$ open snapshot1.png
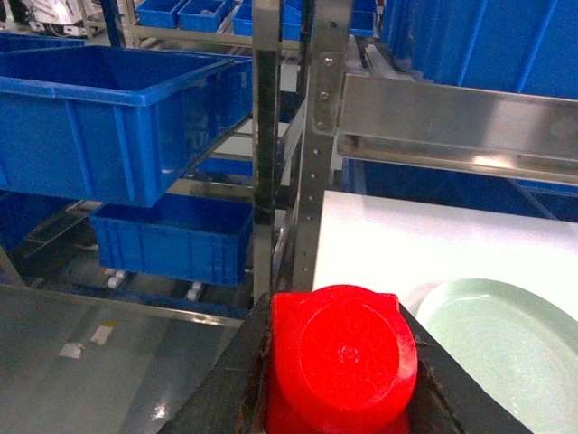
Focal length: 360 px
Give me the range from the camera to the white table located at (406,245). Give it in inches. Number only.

18.6

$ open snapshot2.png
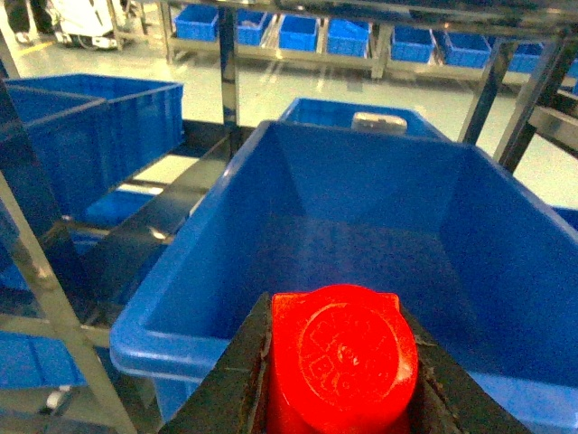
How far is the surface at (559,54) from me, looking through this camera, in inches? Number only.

31.8

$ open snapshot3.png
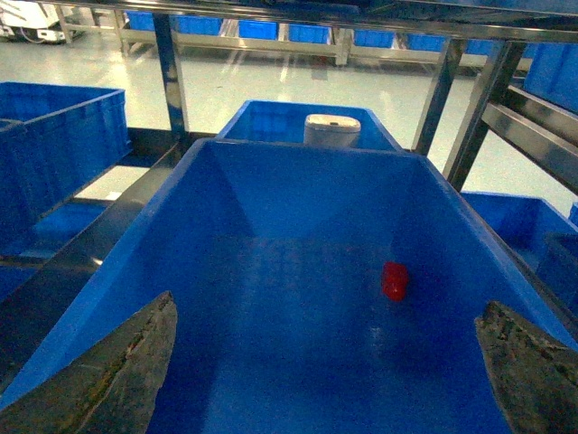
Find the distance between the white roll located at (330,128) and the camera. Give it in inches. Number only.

32.7

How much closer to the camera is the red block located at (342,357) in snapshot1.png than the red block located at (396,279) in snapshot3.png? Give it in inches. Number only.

17.8

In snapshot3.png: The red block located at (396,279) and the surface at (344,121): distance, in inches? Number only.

18.6

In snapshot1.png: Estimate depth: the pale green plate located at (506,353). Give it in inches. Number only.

13.5

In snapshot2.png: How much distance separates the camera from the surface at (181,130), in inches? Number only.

41.6

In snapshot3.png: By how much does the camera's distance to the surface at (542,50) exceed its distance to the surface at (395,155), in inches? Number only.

12.6

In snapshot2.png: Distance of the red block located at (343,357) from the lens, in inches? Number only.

2.8

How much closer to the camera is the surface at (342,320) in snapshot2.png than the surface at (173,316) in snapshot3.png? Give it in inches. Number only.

0.8

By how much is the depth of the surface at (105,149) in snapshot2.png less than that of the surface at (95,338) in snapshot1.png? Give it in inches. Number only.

19.5

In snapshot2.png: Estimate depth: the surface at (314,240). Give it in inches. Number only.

24.0

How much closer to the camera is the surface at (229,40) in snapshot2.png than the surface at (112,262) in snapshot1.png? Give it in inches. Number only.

5.7

